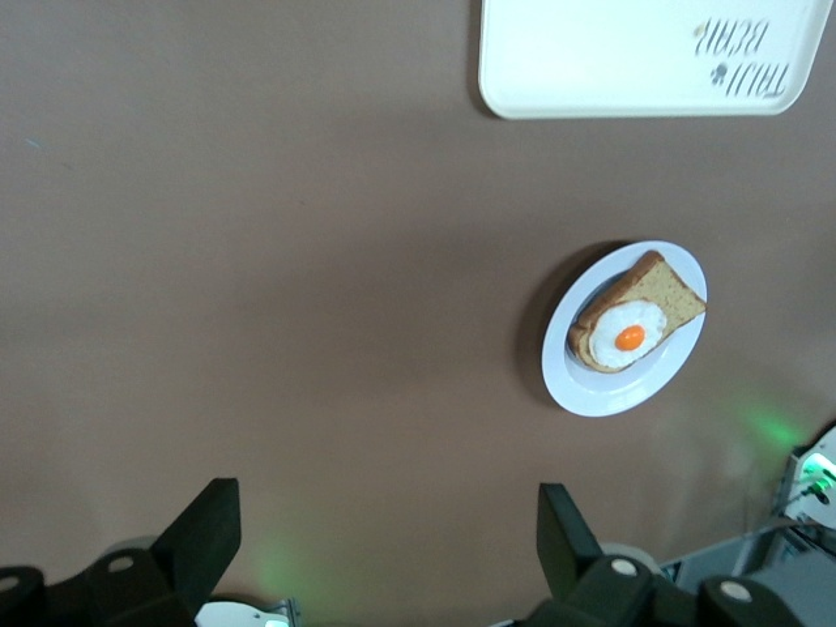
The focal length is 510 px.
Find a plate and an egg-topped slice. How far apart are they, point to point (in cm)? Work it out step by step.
Plate: at (588, 392), depth: about 60.0 cm
Egg-topped slice: at (628, 332), depth: about 55.5 cm
Gap across the image: about 7.8 cm
Depth gap = 60.0 - 55.5 = 4.5 cm
Distance = sqrt(gap across the image^2 + depth gap^2) = sqrt(7.8^2 + 4.5^2) = 9.0 cm
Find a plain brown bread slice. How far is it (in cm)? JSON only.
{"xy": [651, 280], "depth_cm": 53.2}
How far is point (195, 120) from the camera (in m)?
0.379
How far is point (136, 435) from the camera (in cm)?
46.9
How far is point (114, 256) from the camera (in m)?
0.399
